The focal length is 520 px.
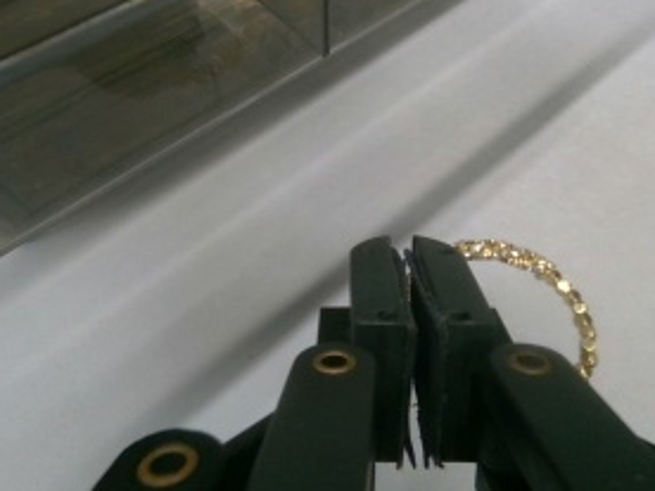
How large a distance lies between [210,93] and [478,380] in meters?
0.066

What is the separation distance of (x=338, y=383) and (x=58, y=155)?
0.054 meters

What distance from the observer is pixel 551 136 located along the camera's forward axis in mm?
185

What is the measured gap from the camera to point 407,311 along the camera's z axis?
0.270ft

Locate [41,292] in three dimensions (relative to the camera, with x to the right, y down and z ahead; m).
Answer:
(-0.088, 0.015, 0.161)

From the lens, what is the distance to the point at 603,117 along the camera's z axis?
0.617 feet

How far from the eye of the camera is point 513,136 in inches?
7.28

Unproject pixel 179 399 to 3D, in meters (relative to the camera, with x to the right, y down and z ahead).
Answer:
(-0.041, 0.043, 0.144)

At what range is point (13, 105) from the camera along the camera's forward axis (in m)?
0.068

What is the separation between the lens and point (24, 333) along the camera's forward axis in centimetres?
15.5

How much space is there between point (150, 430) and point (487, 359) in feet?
0.340

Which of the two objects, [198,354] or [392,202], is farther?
[392,202]

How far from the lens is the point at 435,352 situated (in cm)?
7.9

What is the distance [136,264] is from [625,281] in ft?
0.503

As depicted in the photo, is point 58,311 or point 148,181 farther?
point 148,181

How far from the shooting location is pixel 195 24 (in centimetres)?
7.9

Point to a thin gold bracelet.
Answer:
[547,292]

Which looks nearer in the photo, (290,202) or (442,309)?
(442,309)
